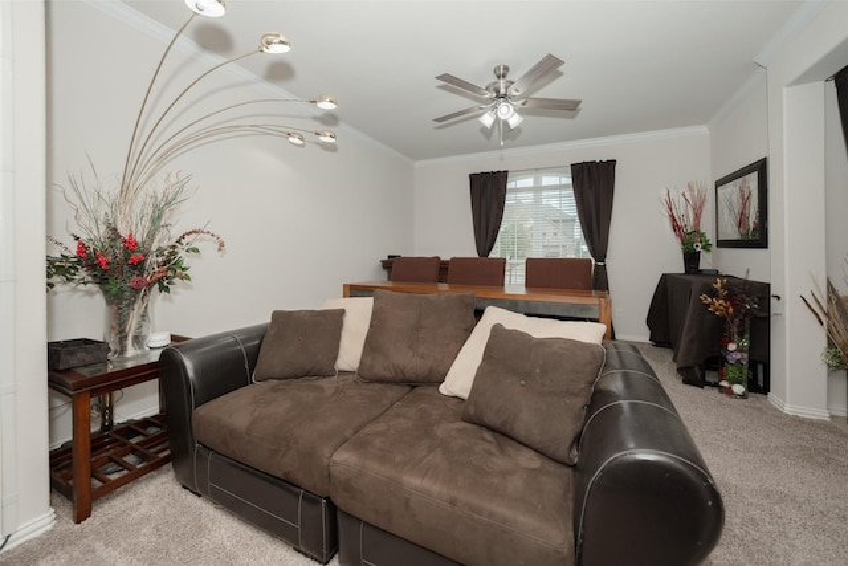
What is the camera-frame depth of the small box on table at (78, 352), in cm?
162.1
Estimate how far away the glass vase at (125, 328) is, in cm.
183.0
